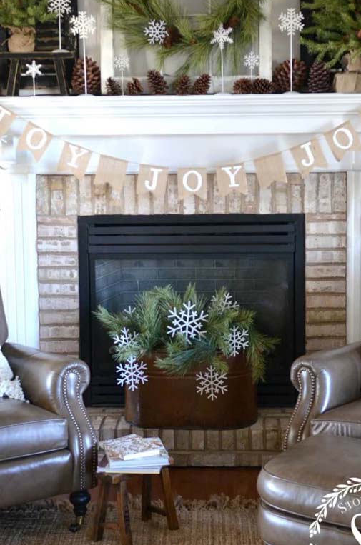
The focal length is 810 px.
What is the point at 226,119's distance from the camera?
3.33 m

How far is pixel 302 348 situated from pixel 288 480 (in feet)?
4.76

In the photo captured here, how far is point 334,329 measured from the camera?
360cm

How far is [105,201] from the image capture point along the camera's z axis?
3.59 m

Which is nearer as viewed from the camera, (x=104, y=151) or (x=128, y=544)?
(x=128, y=544)

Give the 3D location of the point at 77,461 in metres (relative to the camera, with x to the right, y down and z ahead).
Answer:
(-0.34, 0.62, 2.70)

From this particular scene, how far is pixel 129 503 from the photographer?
2.94 meters

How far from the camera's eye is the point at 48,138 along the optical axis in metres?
3.31

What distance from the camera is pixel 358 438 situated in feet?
8.21

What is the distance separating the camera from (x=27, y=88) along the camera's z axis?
11.5 feet

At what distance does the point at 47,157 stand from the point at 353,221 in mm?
1360

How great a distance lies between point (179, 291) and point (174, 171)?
544 mm

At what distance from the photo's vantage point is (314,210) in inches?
139

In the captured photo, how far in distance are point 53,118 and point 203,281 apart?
97 centimetres

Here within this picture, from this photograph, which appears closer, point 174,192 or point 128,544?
point 128,544

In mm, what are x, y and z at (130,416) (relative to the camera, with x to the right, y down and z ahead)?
(-205, 592, 3383)

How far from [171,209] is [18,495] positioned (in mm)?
1458

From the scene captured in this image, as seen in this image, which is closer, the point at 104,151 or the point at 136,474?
the point at 136,474

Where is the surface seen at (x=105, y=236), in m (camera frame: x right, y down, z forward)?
(-0.33, -0.16, 3.61)

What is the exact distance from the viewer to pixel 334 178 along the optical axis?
3519 mm

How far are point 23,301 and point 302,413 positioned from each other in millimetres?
1485
